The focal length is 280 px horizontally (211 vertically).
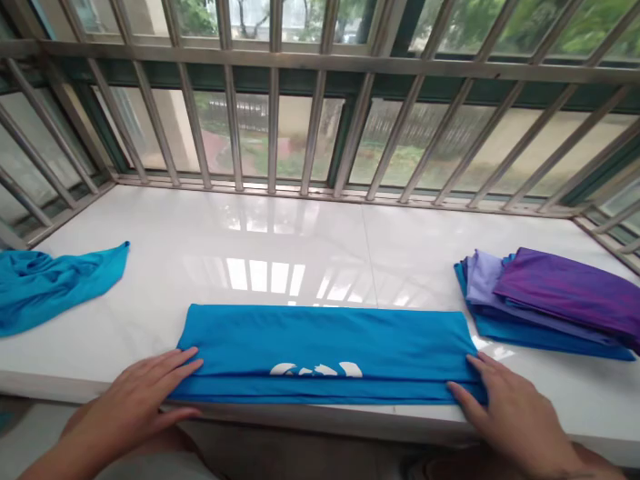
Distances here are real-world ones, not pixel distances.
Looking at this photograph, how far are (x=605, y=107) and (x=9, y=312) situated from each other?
127.6 centimetres

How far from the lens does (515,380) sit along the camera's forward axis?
17.16 inches

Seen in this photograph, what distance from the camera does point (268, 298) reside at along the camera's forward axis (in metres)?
1.480

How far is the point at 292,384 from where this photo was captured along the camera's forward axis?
0.419 meters

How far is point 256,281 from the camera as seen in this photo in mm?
1388

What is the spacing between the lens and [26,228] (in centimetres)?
59.4

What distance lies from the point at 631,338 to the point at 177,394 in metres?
0.699

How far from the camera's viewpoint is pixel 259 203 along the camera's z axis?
2.984ft

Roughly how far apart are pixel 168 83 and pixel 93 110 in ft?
0.862

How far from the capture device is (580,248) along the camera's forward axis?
0.854 m

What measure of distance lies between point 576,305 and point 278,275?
100.9 cm

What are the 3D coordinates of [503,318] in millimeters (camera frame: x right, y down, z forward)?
(325, 189, 556)

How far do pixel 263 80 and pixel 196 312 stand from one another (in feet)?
2.131

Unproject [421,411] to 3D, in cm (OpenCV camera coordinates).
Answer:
(14.5, 33.3, 42.8)

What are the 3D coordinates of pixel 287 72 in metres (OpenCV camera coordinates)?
(-0.078, -0.486, 0.629)

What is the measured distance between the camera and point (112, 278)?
1.719 ft

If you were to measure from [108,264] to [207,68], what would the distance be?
592 millimetres

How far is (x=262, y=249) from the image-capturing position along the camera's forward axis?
3.893ft
